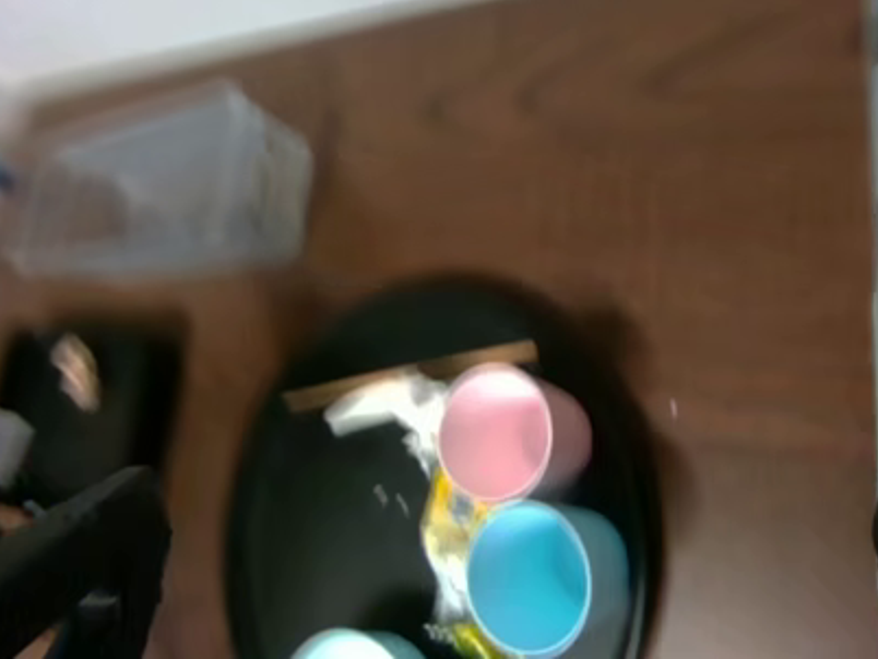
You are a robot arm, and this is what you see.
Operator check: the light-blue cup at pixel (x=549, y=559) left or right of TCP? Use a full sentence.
The side of the gripper that the light-blue cup at pixel (x=549, y=559) is on is the right.
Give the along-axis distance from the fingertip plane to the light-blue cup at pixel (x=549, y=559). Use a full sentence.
The forward distance from the fingertips along the gripper's axis to the light-blue cup at pixel (x=549, y=559) is 10.1 inches.
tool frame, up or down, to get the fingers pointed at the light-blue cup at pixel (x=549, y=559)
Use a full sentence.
In the tool frame, pointing straight at the light-blue cup at pixel (x=549, y=559) requires the gripper to move down.
